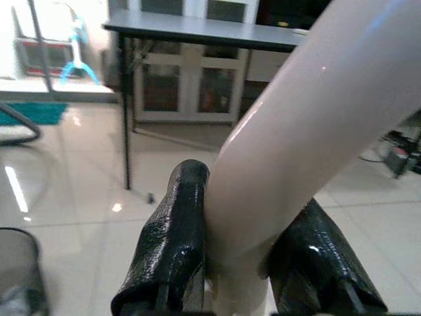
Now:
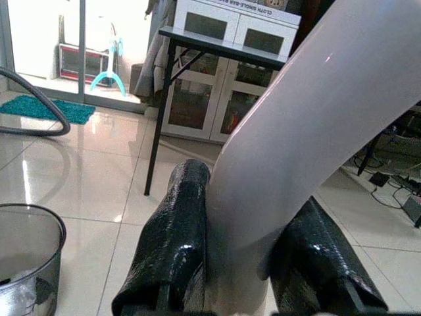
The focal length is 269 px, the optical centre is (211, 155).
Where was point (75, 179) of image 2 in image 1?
[56, 184]
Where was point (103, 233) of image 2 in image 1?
[90, 235]
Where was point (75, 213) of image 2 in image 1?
[60, 219]
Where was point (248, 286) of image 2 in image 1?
on the gripper
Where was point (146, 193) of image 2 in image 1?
[128, 188]
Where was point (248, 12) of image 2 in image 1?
out of view
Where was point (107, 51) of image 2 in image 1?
[70, 40]
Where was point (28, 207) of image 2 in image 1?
[3, 230]
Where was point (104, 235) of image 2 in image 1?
[91, 236]
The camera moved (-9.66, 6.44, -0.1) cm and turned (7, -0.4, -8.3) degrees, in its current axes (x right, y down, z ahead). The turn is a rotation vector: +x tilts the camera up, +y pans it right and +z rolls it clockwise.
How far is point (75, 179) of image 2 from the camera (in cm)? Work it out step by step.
Same point in image 1: (56, 184)
Lens distortion: small
Without the rotation = (56, 184) rotated by (-7, 0.4, 8.3) degrees = (51, 194)
Parallax in x = 51 - 75 = -24 px
Pixels from centre = 51 - 211 = -160 px
Depth = (focal length · move right - pixels from centre · move ahead) / parallax = (269 · (-9.66) - (-160) · (-0.1)) / (-24) = (-2598.54 - 16) / (-24) = -2614.54 / (-24) = 108.9 cm
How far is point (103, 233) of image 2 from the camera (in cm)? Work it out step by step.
Same point in image 1: (90, 235)
Lens distortion: small
Without the rotation = (90, 235) rotated by (-7, 0.4, 8.3) degrees = (74, 253)
Parallax in x = 74 - 103 = -29 px
Pixels from centre = 74 - 211 = -137 px
Depth = (focal length · move right - pixels from centre · move ahead) / parallax = (269 · (-9.66) - (-137) · (-0.1)) / (-29) = (-2598.54 - 13.7) / (-29) = -2612.24 / (-29) = 90.1 cm
